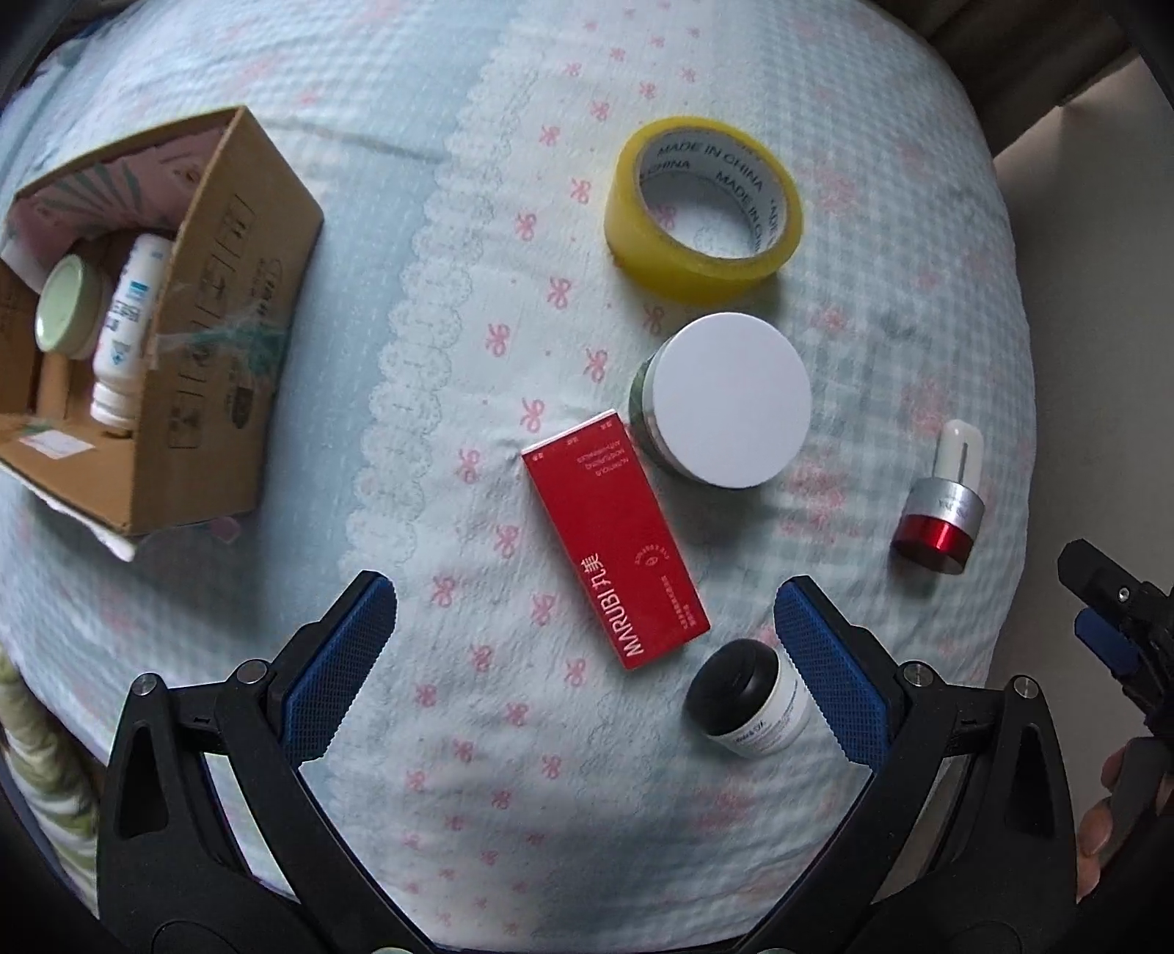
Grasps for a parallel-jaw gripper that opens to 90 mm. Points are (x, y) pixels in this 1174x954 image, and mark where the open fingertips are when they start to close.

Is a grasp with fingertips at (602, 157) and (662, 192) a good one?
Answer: Yes

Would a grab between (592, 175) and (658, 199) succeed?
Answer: Yes

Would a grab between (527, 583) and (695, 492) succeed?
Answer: No

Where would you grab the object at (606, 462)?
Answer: [[539, 547], [682, 528]]

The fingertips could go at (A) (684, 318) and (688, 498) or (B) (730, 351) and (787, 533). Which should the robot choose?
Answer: A

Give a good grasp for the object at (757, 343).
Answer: [[682, 310], [733, 504]]

